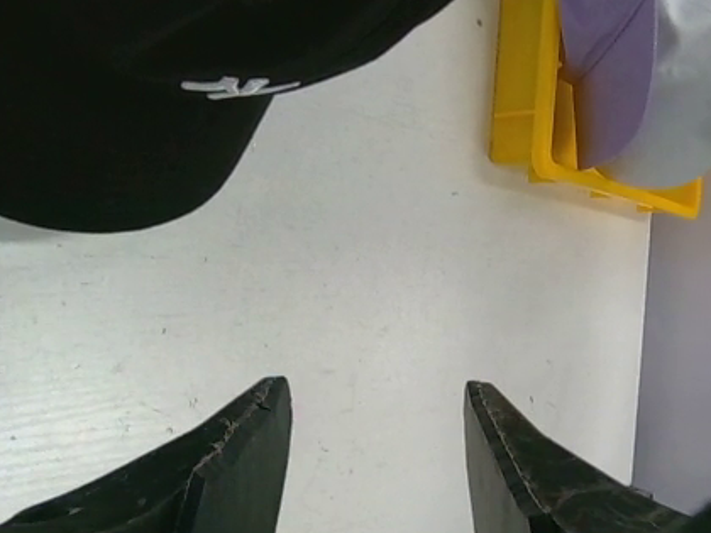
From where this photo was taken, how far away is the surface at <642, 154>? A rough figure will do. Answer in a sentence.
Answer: The depth is 0.55 metres.
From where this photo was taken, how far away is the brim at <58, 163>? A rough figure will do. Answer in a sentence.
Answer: The depth is 0.25 metres.
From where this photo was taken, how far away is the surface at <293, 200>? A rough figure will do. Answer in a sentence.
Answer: The depth is 0.42 metres.
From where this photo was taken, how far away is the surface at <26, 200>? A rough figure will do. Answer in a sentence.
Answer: The depth is 0.26 metres.
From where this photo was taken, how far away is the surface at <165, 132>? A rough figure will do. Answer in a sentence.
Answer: The depth is 0.27 metres.
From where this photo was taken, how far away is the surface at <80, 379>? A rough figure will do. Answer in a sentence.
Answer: The depth is 0.33 metres.
